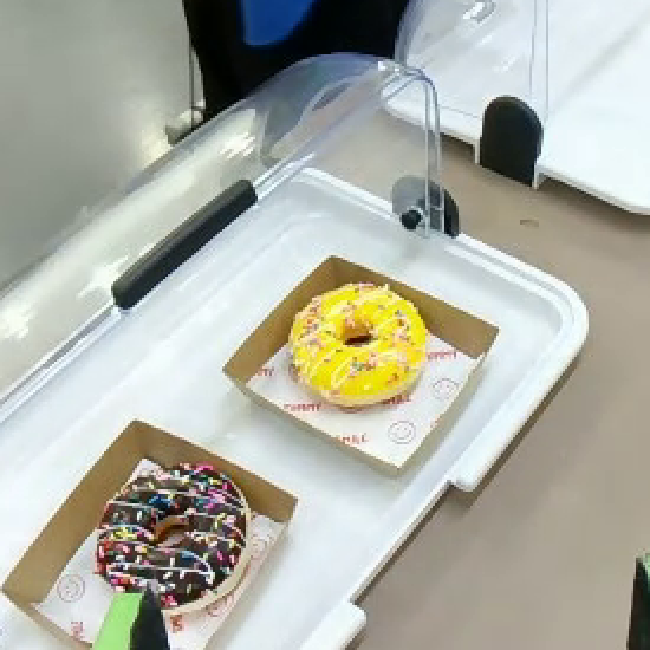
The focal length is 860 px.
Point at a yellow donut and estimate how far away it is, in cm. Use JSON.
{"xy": [360, 336], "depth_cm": 58.3}
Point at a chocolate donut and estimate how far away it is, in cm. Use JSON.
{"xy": [171, 542], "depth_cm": 47.3}
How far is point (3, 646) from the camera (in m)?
0.459
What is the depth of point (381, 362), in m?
0.556
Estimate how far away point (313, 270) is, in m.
0.606
